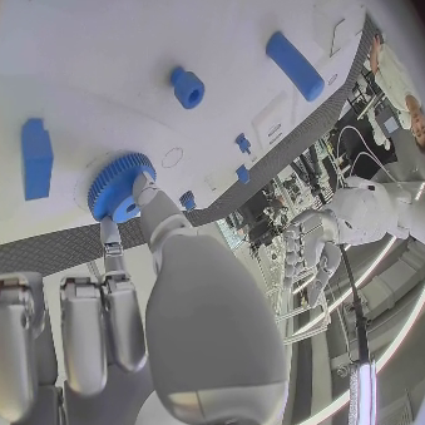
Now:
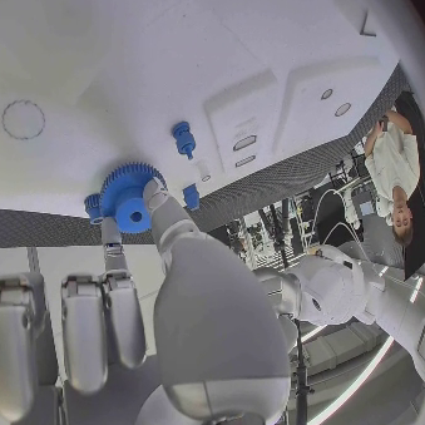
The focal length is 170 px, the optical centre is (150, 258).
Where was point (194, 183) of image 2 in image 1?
[243, 163]
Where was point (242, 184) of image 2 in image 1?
[273, 151]
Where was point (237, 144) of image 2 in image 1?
[269, 132]
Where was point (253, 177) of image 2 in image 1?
[281, 142]
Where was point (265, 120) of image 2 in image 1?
[283, 112]
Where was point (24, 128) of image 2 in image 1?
[168, 160]
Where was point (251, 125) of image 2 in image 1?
[276, 119]
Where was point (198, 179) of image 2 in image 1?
[246, 160]
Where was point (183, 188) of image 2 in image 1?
[235, 170]
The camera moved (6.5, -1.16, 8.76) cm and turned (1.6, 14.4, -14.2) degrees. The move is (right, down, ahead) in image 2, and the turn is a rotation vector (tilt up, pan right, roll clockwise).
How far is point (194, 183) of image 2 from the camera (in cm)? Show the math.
Match in image 1: (243, 163)
Lens distortion: too large to triangulate
Depth ~ 21.0 cm
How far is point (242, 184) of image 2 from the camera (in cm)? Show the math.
Match in image 1: (273, 151)
Lens distortion: too large to triangulate
Depth ~ 26.8 cm
